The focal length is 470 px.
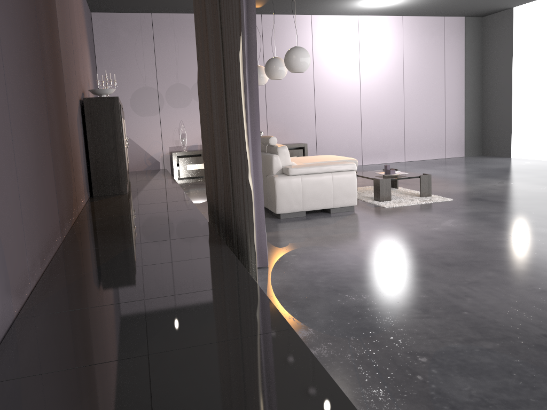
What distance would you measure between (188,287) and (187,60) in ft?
23.1

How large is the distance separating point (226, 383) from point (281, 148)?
389cm

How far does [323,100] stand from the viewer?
9398mm

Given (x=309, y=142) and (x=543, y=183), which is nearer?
(x=543, y=183)

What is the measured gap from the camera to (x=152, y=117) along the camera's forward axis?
8.51m

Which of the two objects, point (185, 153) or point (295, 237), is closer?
point (295, 237)

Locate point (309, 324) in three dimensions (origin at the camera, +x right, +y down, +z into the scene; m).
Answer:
(0.18, 0.72, 2.39)

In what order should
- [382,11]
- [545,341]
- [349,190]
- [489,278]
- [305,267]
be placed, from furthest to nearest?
1. [382,11]
2. [349,190]
3. [305,267]
4. [489,278]
5. [545,341]

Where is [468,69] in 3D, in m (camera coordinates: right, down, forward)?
(4.23, -2.45, 10.29)

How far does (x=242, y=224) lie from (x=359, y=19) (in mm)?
7510

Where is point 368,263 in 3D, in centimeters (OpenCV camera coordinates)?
(67, 58, 333)

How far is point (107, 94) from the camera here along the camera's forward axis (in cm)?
557

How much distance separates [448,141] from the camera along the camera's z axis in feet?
33.9

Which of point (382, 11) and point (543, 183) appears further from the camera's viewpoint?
point (382, 11)

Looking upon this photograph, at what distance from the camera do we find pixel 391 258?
342 cm

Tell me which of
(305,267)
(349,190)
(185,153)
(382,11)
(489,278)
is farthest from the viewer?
(382,11)

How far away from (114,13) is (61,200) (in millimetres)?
5839

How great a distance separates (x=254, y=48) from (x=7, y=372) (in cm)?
229

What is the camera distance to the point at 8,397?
1.33 metres

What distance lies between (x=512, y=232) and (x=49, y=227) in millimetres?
3515

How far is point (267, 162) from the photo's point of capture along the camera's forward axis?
16.7 ft

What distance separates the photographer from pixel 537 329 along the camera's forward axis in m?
2.21

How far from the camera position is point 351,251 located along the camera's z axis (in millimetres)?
3652
